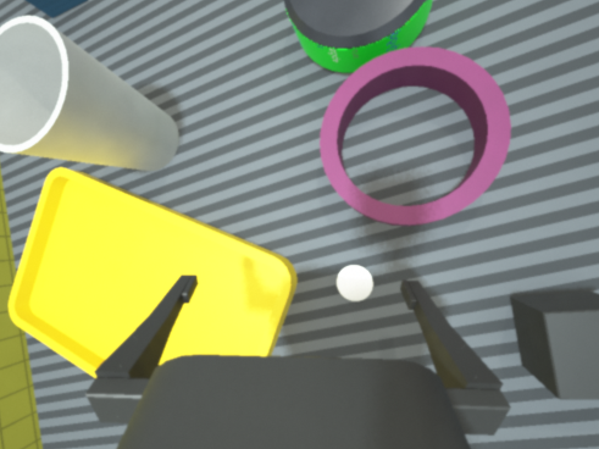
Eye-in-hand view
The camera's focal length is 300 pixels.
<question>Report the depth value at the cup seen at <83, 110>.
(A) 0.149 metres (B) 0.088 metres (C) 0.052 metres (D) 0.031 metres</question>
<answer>A</answer>
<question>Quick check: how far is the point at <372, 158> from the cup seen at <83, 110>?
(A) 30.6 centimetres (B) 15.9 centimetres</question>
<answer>B</answer>
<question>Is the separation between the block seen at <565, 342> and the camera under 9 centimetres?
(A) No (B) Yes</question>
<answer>A</answer>
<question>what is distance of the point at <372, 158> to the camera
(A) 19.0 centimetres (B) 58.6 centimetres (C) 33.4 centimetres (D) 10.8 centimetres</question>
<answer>A</answer>
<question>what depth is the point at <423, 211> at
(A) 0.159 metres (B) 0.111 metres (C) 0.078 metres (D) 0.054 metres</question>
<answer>A</answer>
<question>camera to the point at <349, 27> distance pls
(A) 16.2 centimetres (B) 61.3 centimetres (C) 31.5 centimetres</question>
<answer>A</answer>
